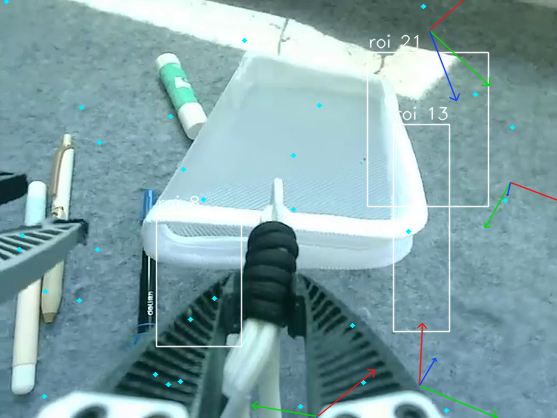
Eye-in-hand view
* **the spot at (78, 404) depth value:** 7.0 centimetres
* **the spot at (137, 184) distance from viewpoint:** 29.1 centimetres
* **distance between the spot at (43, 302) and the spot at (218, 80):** 21.6 centimetres
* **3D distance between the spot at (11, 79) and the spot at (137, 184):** 16.6 centimetres
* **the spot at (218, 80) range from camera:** 34.0 centimetres
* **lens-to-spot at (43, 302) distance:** 24.2 centimetres
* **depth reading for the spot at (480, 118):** 32.1 centimetres
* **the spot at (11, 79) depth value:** 33.9 centimetres
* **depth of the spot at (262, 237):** 13.2 centimetres
